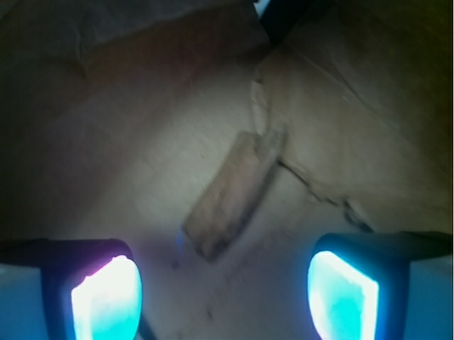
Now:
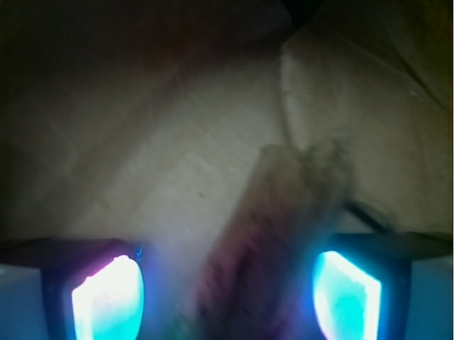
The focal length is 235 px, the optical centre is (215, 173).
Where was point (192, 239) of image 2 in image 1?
[196, 181]
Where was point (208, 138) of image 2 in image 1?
[208, 121]
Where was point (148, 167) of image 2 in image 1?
[171, 138]
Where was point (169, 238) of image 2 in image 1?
[183, 180]
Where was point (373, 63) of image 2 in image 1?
[320, 76]
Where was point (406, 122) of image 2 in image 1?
[336, 117]
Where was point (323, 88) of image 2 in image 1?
[284, 92]
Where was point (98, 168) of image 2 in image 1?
[141, 137]
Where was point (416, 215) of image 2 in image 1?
[330, 176]
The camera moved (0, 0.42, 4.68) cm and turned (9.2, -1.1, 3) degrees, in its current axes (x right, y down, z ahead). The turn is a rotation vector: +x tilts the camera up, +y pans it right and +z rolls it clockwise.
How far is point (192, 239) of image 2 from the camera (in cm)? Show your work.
Same point in image 1: (196, 181)
Lens distortion: small
With the camera's turn undone = (196, 181) rotated by (-9.2, 1.1, -3) degrees = (202, 220)
Parallax in y = 220 − 239 = -19 px
Pixels from centre = 220 − 173 = 47 px
Depth = (focal length × move down − pixels from centre × move ahead) ÷ parallax = (235 × 0.42 − 47 × 4.68) ÷ (-19) = (98.7 − 219.96) ÷ (-19) = -121.26 ÷ (-19) = 6.4 cm
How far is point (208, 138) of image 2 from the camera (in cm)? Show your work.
Same point in image 1: (208, 121)
Lens distortion: small
With the camera's turn undone = (208, 121) rotated by (-9.2, 1.1, -3) degrees = (211, 160)
Parallax in y = 160 − 138 = 22 px
Pixels from centre = 160 − 173 = -13 px
Depth = (focal length × move down − pixels from centre × move ahead) ÷ parallax = (235 × 0.42 − (-13) × 4.68) ÷ 22 = (98.7 − (-60.84)) ÷ 22 = 159.54 ÷ 22 = 7.3 cm
